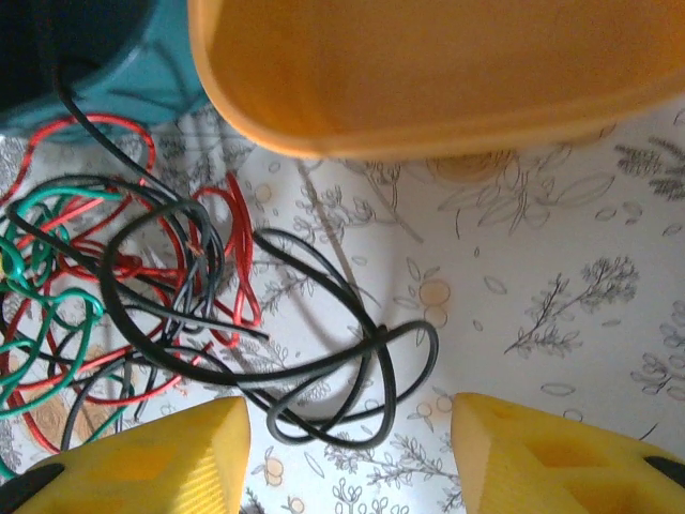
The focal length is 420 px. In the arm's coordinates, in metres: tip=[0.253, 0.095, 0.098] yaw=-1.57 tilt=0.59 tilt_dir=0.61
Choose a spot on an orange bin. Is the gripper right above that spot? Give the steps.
Orange bin: at (369, 79)
Spot straight below the gripper: (424, 346)
Gap right in the picture: about -0.019 m
Gap up in the picture: about 0.115 m
Picture right, in the arm's axes = (cos(yaw), sin(yaw)) = (cos(-1.57), sin(-1.57)) = (0.001, -1.000)
Picture up, in the arm's axes = (-sin(yaw), cos(yaw)) = (1.000, 0.001)
Move = gap right * picture right + gap up * picture up = -0.019 * (0.001, -1.000) + 0.115 * (1.000, 0.001) = (0.115, 0.019) m
Goal = tip + move = (0.253, 0.095) + (0.115, 0.019) = (0.368, 0.114) m
Distance to move = sqrt(0.115^2 + 0.019^2) = 0.117 m
Lined up (within 0.02 m)? 0.117 >= 0.02, so no
